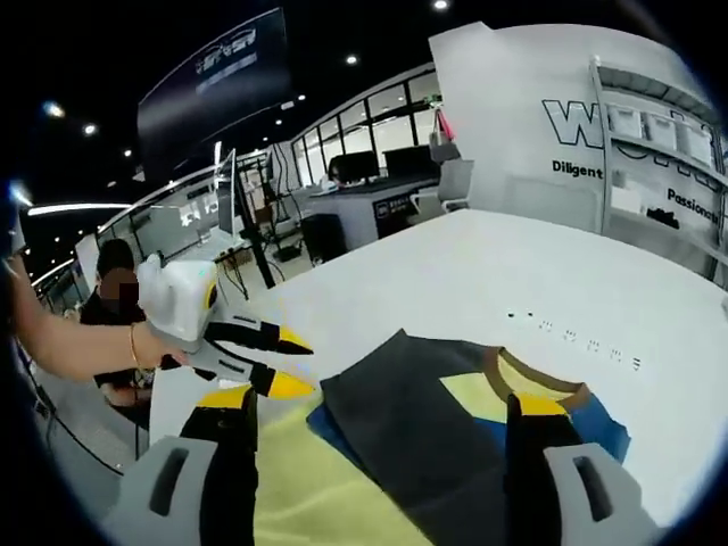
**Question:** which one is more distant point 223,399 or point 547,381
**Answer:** Point 547,381 is further.

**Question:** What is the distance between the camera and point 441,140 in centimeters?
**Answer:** About 217.6 cm.

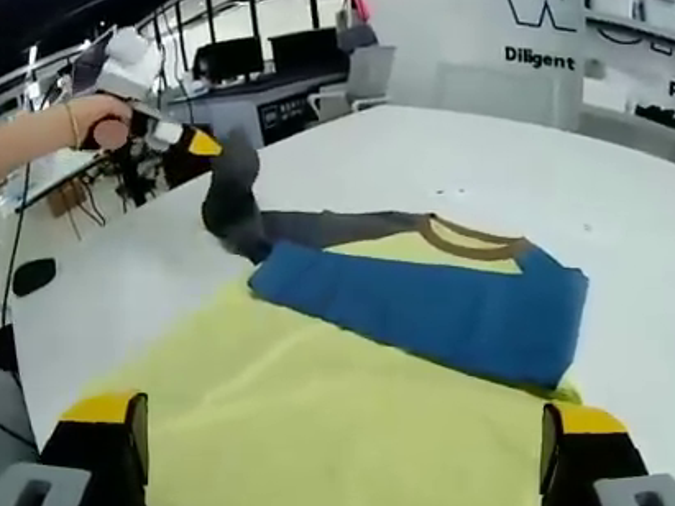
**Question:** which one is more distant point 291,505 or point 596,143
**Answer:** Point 596,143 is further.

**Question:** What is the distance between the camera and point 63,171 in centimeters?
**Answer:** About 50.5 cm.

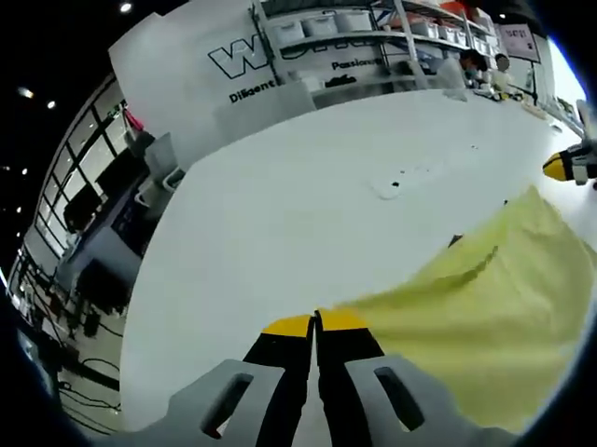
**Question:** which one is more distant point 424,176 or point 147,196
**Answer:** Point 147,196 is further.

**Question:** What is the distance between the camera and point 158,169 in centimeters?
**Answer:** About 145.6 cm.

